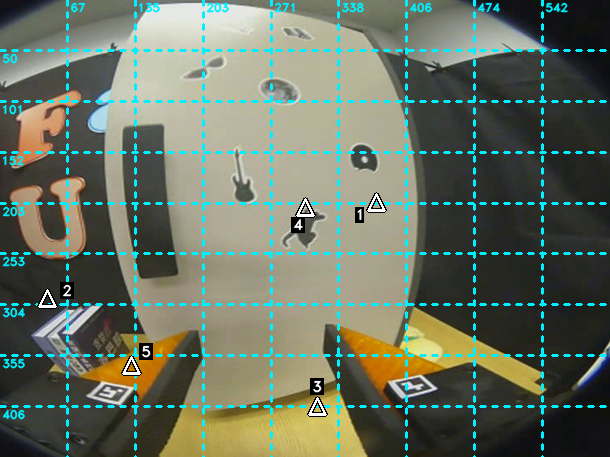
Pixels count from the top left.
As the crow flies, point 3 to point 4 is 422mm.
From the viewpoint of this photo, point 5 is 90mm away.
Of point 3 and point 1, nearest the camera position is point 1.
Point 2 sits 555mm from the camera.
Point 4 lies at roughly 293mm from the camera.
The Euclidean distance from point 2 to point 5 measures 885mm.
